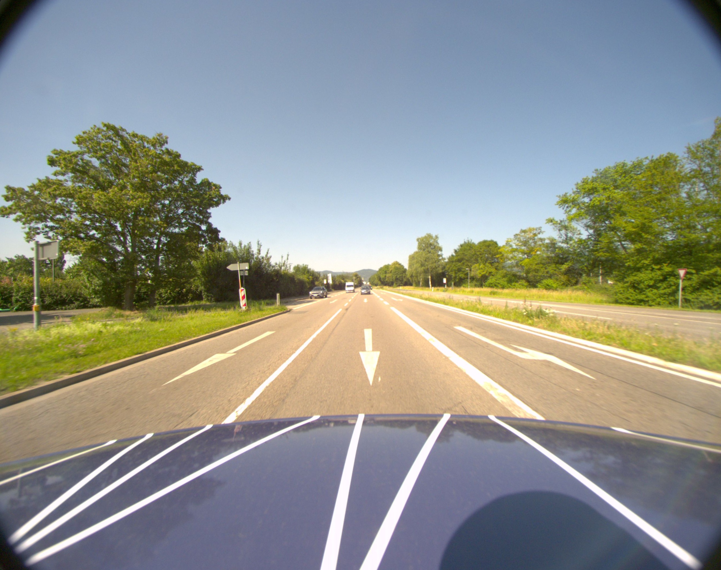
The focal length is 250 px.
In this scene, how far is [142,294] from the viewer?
2194 centimetres

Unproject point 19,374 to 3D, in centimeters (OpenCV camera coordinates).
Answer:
(-632, 160, 468)

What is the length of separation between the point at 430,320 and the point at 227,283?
891 inches

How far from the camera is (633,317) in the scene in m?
12.7

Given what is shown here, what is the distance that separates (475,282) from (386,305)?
168ft

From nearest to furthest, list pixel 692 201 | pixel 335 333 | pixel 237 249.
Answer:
pixel 335 333 < pixel 692 201 < pixel 237 249

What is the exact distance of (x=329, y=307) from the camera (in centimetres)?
1996

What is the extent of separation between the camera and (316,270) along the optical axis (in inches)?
2486

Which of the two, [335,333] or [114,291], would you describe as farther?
[114,291]

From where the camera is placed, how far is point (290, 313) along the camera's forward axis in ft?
53.5

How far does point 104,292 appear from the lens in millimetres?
16474

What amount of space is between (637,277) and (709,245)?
421cm

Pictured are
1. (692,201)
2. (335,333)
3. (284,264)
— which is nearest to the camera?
(335,333)

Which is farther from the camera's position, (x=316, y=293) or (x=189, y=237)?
(x=316, y=293)

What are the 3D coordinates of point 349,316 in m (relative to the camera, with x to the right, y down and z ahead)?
(-0.68, 1.55, 13.58)

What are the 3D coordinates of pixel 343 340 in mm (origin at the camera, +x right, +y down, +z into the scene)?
(-568, 1616, 7775)

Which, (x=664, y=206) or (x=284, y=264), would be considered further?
(x=284, y=264)

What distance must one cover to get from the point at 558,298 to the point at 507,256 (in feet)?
79.0

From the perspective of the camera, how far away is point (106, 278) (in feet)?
52.3

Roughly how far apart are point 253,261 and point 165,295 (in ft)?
28.2

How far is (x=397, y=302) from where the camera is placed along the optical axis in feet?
75.4

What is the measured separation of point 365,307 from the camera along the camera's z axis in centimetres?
1863

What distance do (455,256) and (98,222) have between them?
7275 cm
